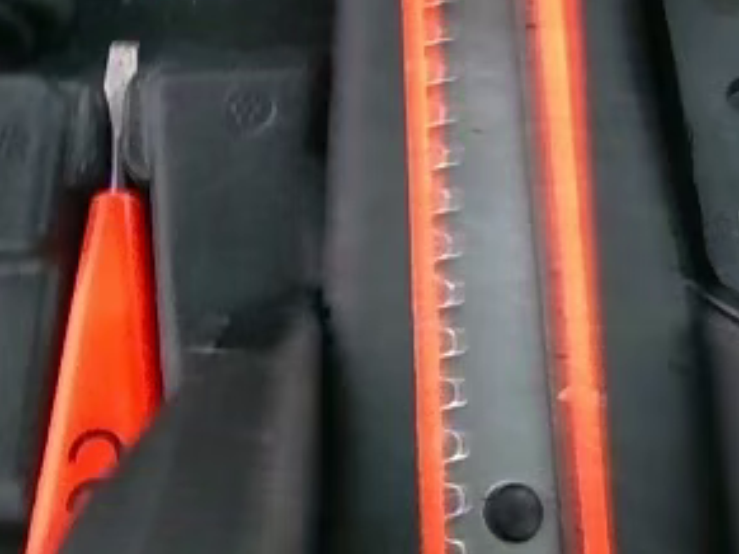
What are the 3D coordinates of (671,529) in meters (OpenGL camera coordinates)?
(0.026, -0.022, -0.087)

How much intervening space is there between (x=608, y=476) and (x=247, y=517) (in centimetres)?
3.5

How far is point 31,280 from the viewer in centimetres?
10.6

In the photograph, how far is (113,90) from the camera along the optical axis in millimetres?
115

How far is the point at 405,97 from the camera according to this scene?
0.105 meters

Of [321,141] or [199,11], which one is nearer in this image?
[321,141]

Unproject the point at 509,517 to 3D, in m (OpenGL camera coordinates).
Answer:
(0.012, -0.021, -0.089)

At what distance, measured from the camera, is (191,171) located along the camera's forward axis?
104mm

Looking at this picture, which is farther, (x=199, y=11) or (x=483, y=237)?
(x=199, y=11)

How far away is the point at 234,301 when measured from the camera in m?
0.099

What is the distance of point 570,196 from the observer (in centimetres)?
9.8

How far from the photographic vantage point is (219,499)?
72 millimetres

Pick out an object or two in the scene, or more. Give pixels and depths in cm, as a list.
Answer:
- black-and-orange utility knife (488, 237): 9.9 cm
- thin orange screwdriver (107, 341): 10.2 cm

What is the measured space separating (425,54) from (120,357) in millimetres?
44

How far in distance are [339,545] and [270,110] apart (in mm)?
45

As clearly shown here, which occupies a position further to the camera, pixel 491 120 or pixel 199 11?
pixel 199 11

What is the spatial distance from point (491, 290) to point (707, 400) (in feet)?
0.074

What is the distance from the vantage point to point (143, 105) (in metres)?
0.109
